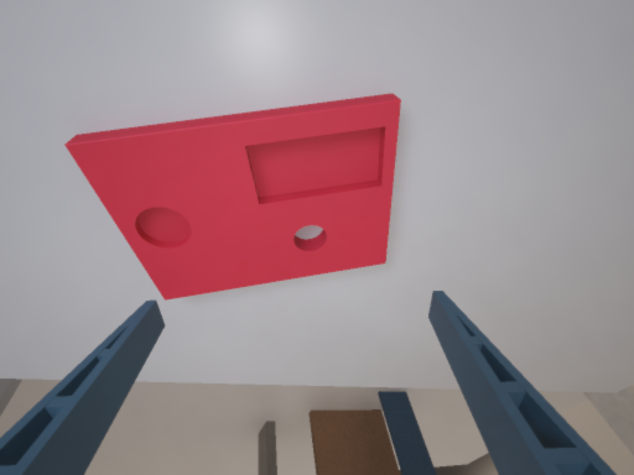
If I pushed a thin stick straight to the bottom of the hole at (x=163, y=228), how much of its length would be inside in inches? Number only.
0.2
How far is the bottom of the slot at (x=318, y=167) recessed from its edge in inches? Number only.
0.3
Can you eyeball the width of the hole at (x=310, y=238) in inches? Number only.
0.8
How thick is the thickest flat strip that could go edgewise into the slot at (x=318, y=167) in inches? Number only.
1.3
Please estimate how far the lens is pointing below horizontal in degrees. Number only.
50
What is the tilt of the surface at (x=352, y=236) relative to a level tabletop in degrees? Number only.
0
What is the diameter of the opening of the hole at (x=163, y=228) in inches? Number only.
1.1
